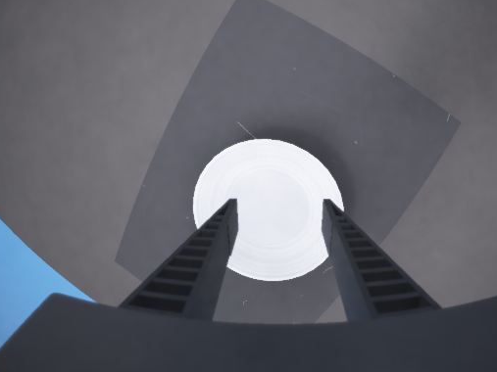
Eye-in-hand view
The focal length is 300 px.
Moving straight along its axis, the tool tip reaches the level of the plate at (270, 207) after 137 millimetres.
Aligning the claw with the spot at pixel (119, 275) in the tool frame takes 219 millimetres to the left and 171 millimetres down.
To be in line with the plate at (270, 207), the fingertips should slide 11 millimetres to the left.
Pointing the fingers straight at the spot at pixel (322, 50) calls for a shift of 39 millimetres to the right and 97 millimetres up.
